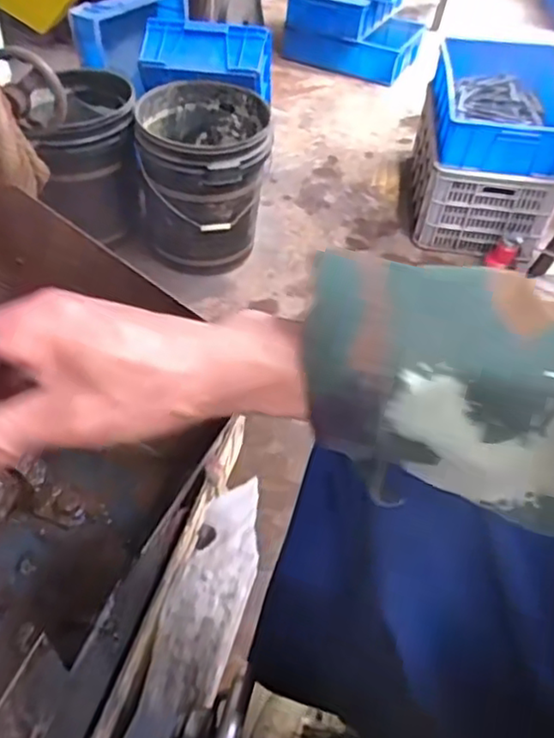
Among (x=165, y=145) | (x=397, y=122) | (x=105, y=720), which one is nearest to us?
(x=105, y=720)

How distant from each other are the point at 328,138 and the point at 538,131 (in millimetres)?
955

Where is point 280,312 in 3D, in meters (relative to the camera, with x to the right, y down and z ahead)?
(0.006, -0.167, 1.872)

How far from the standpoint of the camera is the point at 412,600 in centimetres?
36.9

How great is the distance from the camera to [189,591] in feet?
1.736

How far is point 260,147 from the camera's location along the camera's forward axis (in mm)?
1649

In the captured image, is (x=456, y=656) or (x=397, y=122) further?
(x=397, y=122)

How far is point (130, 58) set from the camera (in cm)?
199.6

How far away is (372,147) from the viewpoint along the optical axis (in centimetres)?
249.8

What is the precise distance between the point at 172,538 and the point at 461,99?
1977mm

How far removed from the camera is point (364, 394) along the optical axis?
0.278 metres

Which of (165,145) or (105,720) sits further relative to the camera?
(165,145)

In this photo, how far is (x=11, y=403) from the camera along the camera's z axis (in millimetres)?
265

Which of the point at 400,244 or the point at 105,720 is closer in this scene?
the point at 105,720

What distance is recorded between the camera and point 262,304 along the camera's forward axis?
6.101ft

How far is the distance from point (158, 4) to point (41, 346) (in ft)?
7.178

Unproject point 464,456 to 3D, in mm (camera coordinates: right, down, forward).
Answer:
(81, 37, 297)

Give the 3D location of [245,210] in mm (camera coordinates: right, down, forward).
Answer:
(-90, -454, 1804)

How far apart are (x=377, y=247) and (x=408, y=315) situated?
6.110 ft

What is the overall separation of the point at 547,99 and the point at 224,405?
215.6cm

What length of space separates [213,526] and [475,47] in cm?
196.2

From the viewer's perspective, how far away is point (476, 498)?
314 millimetres

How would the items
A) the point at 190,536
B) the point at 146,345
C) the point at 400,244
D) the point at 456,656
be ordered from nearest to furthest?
the point at 146,345
the point at 456,656
the point at 190,536
the point at 400,244
